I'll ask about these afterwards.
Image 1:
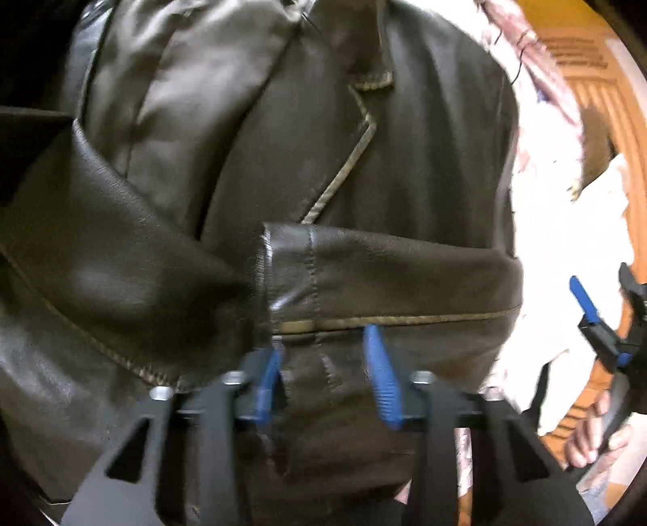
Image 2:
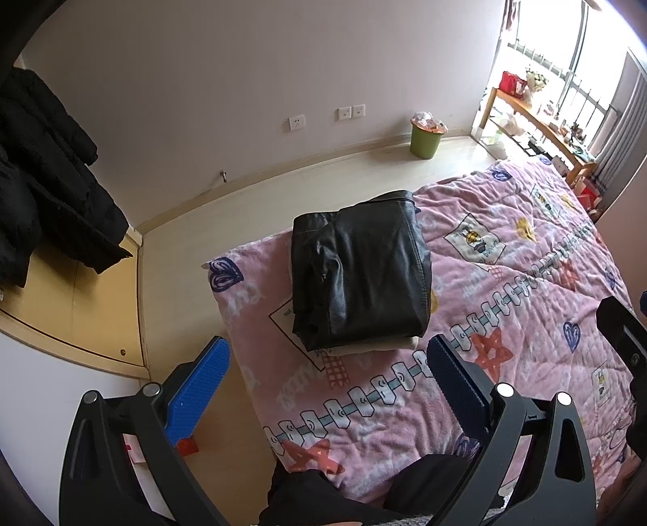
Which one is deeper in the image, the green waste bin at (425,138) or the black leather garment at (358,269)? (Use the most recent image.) As for the black leather garment at (358,269) and the green waste bin at (425,138), the farther away is the green waste bin.
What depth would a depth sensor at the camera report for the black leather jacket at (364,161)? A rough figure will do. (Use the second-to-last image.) The camera is separated from the black leather jacket at (364,161) by 13cm.
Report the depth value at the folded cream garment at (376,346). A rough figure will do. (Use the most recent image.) The scene depth at the folded cream garment at (376,346) is 48cm.
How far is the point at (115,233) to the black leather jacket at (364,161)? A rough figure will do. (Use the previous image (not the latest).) The real-world distance between the point at (115,233) and the black leather jacket at (364,161) is approximately 13cm.
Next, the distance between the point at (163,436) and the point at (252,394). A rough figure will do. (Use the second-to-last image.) The straight-line distance between the point at (163,436) and the point at (252,394) is 3cm.
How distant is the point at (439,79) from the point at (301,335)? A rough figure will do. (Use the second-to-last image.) Between the point at (301,335) and the point at (439,79), the distance is 19cm.
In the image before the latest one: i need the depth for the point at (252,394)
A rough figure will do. The range from the camera to the point at (252,394) is 7cm.
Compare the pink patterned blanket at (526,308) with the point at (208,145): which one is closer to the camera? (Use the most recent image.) Depth-wise, of the pink patterned blanket at (526,308) and the point at (208,145), the nearer is the pink patterned blanket at (526,308).
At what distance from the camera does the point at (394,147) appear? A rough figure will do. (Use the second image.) From the lens, the point at (394,147) is about 156cm away.
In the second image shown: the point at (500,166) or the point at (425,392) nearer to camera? Of the two, the point at (500,166) and the point at (425,392), the one nearest the camera is the point at (425,392).
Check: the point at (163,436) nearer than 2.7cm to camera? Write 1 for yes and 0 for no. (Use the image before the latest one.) 0
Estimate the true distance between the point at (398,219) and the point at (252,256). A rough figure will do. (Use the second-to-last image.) Going straight from the point at (398,219) to the point at (252,256) covers 9cm.
